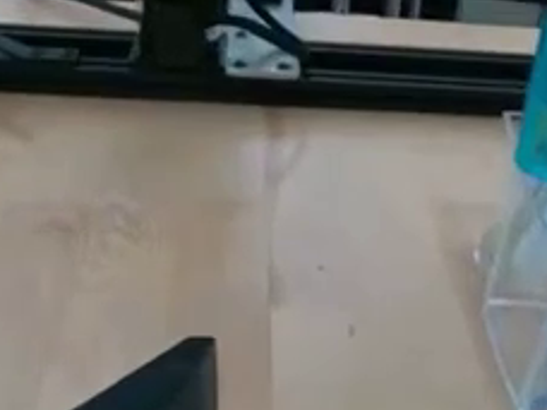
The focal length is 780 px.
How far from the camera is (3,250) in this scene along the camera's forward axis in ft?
1.271

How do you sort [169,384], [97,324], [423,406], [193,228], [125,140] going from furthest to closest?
[125,140], [193,228], [97,324], [423,406], [169,384]

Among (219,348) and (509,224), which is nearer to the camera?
(219,348)

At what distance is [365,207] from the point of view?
17.29 inches

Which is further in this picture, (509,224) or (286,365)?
(509,224)

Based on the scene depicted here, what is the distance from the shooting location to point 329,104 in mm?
538

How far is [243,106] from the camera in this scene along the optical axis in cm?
53.4

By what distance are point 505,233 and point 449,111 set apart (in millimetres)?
173

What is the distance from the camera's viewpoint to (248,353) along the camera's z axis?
338 millimetres

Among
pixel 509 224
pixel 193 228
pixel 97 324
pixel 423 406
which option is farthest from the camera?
pixel 193 228

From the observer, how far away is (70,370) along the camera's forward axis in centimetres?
32.4

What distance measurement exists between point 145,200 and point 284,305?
113 millimetres

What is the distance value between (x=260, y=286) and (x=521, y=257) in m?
0.128

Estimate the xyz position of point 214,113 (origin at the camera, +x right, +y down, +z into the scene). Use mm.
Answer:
(-38, -60, 522)

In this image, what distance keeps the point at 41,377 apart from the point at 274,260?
0.129 metres

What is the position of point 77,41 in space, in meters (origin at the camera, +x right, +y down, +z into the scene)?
(-0.137, -0.114, 0.557)

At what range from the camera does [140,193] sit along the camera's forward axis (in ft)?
1.434

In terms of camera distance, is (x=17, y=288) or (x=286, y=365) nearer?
(x=286, y=365)

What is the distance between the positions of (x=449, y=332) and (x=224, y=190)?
0.156 meters

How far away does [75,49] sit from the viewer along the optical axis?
21.68 inches

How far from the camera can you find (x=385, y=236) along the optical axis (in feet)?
1.371

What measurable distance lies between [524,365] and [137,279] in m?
0.184

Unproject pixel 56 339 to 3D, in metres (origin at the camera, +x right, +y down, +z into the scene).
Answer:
(-0.094, 0.058, 0.338)
